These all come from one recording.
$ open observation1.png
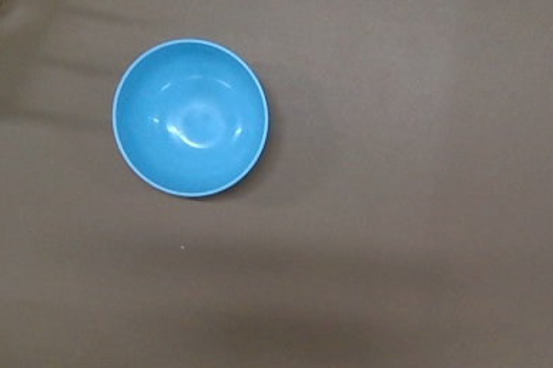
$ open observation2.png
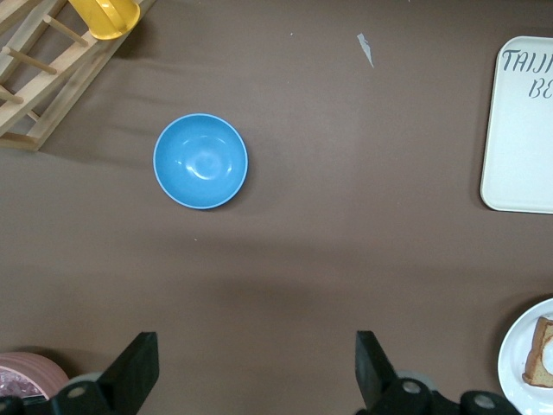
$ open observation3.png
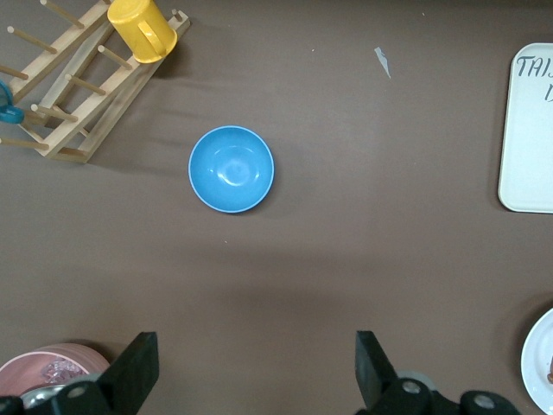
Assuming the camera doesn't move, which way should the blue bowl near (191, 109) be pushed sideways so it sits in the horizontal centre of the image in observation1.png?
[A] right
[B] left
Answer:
A
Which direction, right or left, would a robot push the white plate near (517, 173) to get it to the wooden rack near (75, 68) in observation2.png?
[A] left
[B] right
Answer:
A
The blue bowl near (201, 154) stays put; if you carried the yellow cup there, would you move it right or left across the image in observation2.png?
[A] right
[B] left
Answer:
A
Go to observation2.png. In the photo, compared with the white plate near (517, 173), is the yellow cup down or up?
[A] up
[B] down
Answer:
A
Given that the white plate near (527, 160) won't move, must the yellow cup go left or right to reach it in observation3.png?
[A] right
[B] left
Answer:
A
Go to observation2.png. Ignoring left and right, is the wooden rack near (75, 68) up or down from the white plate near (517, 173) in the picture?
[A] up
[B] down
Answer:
A
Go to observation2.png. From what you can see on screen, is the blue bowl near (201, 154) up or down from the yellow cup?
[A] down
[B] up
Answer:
A
